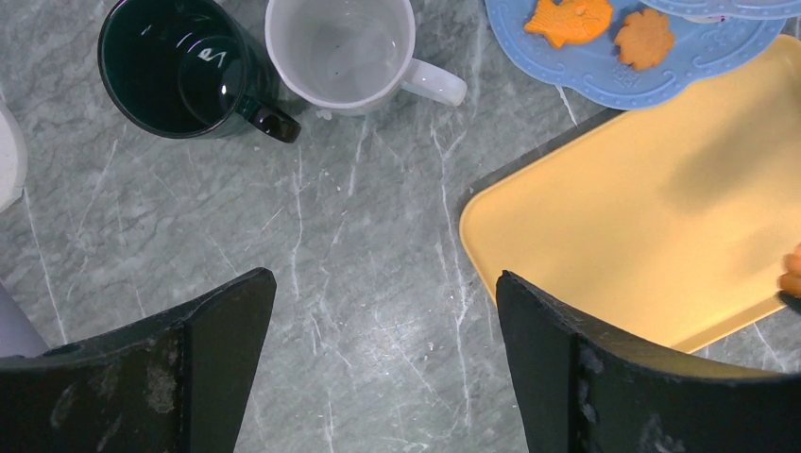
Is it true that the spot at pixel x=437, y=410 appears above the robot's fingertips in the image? no
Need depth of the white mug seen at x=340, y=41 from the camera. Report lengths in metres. 0.315 m
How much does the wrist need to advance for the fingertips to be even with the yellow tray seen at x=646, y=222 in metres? 0.147 m
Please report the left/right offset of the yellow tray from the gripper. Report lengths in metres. right: 0.218 m
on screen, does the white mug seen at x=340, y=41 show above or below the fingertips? above
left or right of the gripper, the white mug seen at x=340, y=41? left
